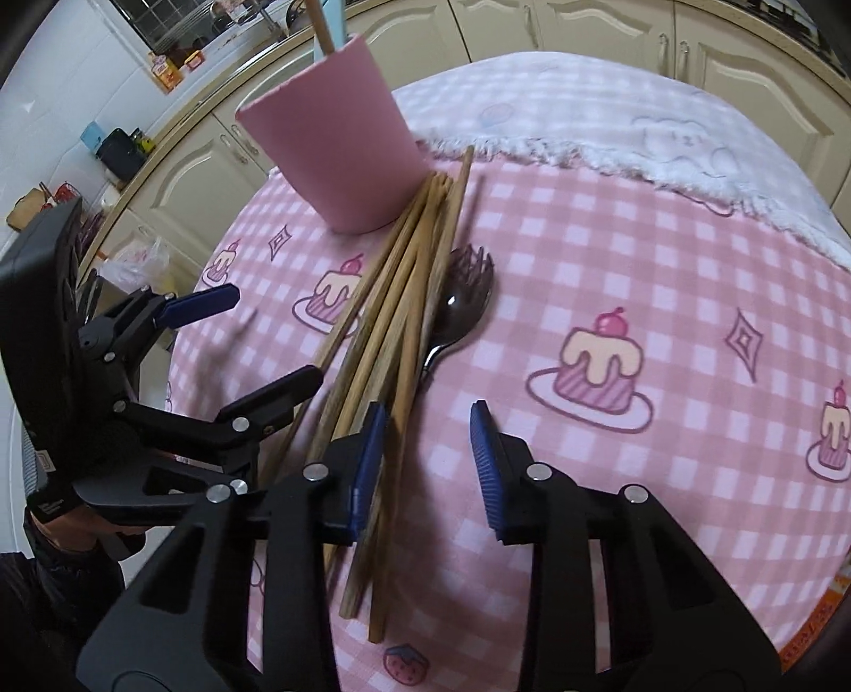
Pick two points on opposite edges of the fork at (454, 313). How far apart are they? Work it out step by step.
True size ≈ 2.0 cm
Edge pixels: (438, 309), (479, 320)
Size in pixels = √((479 - 438)² + (320 - 309)²) = 42 px
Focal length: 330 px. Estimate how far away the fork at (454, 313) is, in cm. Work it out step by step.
Depth = focal length · true size / size in pixels = 330 · 2.0 / 42 = 15.7 cm
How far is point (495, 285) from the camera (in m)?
0.15
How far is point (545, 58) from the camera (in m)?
0.24
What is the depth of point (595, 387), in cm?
11.9
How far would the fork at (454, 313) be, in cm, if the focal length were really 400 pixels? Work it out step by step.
Depth = focal length · true size / size in pixels = 400 · 2.0 / 42 = 19.0 cm
